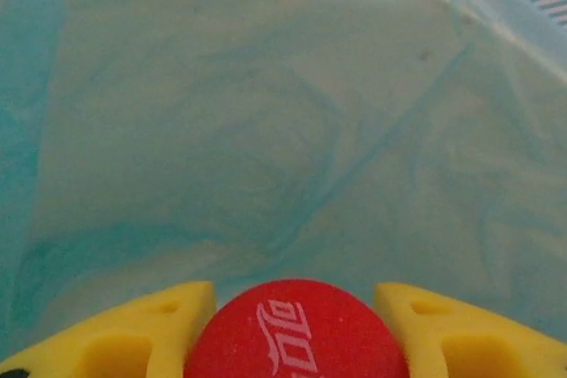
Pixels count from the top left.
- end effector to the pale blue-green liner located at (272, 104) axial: 8.7 cm
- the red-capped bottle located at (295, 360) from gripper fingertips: 2.9 cm
